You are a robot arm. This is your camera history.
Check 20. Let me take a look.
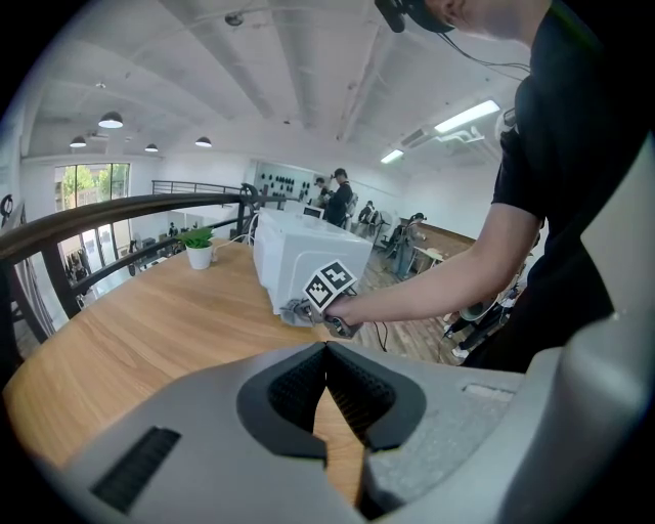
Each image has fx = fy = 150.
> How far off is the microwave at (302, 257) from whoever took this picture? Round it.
15 inches.
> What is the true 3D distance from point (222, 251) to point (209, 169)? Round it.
251 inches.
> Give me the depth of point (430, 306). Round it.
10 inches.
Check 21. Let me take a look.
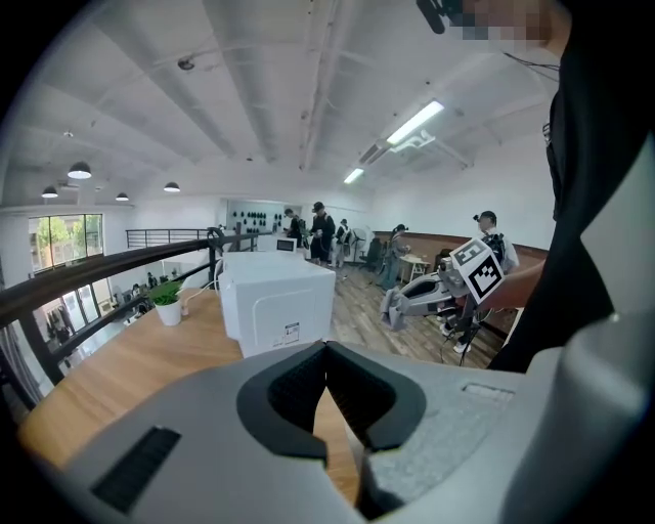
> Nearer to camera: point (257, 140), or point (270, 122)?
Point (270, 122).
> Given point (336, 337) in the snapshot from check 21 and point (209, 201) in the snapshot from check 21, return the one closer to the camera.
Point (336, 337) in the snapshot from check 21.
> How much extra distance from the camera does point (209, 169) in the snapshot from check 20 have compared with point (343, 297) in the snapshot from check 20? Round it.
163 inches.
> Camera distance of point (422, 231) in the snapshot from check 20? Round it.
154 inches.
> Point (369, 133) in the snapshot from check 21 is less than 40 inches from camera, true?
No.
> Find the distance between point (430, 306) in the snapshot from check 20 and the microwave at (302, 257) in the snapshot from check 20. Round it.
12 inches.
